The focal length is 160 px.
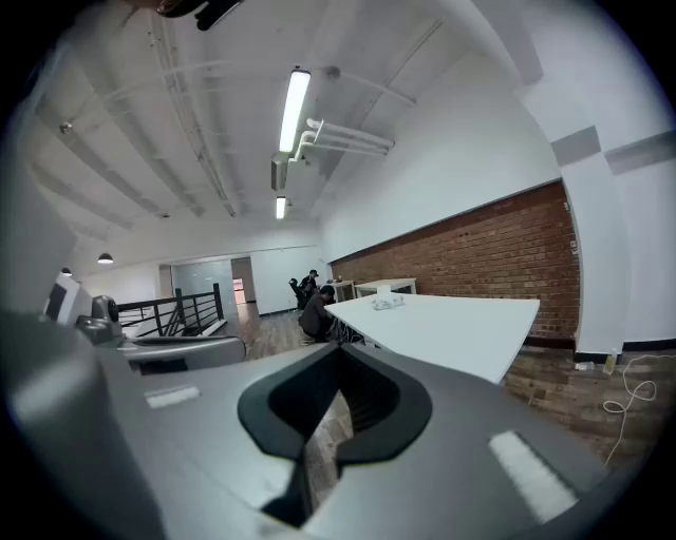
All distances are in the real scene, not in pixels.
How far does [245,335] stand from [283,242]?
302.1 cm

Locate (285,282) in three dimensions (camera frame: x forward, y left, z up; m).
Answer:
(4.845, 1.772, -0.464)

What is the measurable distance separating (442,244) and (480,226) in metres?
0.51

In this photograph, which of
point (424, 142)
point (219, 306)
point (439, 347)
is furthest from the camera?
point (219, 306)

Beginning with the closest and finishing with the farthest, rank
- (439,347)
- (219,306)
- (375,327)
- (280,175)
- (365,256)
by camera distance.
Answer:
1. (439,347)
2. (375,327)
3. (280,175)
4. (365,256)
5. (219,306)

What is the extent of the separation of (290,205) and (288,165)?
1.59 m

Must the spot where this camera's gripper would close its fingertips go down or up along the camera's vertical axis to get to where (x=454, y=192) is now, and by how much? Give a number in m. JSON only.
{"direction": "up", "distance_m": 0.838}

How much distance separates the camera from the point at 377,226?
263.1cm

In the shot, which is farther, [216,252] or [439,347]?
[216,252]

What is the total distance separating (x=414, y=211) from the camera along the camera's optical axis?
6.235 ft

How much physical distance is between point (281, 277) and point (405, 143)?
4.57m

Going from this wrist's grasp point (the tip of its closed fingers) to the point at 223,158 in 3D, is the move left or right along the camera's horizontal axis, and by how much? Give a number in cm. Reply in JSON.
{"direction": "left", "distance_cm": 216.4}

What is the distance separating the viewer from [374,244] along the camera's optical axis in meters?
2.80

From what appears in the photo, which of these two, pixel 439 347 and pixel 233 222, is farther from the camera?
pixel 233 222

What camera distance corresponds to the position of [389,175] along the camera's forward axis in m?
2.17

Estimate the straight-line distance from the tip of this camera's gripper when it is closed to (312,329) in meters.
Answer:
2.30

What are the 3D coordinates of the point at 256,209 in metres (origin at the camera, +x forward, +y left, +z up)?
(4.401, 2.641, 1.793)

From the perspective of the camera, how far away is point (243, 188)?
3221 millimetres

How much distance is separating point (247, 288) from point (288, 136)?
5472 millimetres

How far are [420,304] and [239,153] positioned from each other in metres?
3.47

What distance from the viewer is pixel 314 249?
5.23 meters

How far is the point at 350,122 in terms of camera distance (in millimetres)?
1822

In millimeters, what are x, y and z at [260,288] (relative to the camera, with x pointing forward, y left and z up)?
(4560, 2507, -648)

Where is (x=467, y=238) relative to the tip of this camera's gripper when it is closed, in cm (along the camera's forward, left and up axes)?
(134.6, -136.3, 36.3)

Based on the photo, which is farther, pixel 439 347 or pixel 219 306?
pixel 219 306

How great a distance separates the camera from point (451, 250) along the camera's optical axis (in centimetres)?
165.0

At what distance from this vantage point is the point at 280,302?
15.558 feet
